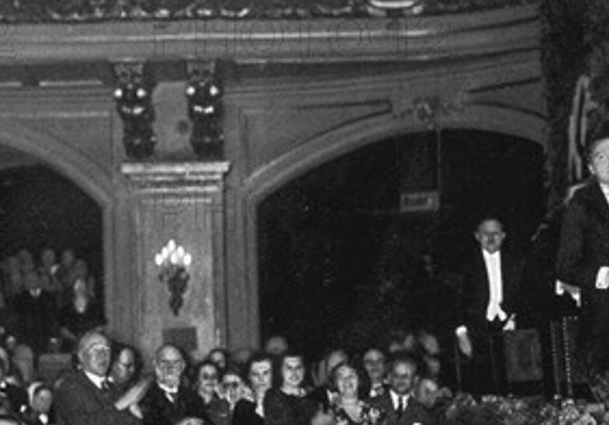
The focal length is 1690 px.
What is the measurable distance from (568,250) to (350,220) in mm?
10224

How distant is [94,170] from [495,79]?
4336 millimetres

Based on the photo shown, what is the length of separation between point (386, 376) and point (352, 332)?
759 centimetres

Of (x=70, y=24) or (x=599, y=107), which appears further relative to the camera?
(x=70, y=24)

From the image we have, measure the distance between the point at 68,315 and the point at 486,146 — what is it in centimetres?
479

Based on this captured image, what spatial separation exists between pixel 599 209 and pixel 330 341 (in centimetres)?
994

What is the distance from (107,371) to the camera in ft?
30.0

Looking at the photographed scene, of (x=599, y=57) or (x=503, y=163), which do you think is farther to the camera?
(x=503, y=163)

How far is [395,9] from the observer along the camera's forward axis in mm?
16337

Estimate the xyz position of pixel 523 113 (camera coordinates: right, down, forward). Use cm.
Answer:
(223, -101, 1720)

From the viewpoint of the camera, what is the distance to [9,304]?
1680 cm

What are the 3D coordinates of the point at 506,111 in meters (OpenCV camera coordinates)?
(2.07, -1.03, 17.30)

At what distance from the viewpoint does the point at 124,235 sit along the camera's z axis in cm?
1764

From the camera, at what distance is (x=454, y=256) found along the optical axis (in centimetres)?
1786

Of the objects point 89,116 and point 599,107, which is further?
point 89,116

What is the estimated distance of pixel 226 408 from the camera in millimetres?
9365

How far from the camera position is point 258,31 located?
1661 centimetres

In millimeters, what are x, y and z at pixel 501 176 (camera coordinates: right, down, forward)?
(2110, -383, 18003)

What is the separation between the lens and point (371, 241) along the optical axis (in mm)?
18178

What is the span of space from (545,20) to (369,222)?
3631 millimetres

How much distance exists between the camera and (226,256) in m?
17.7
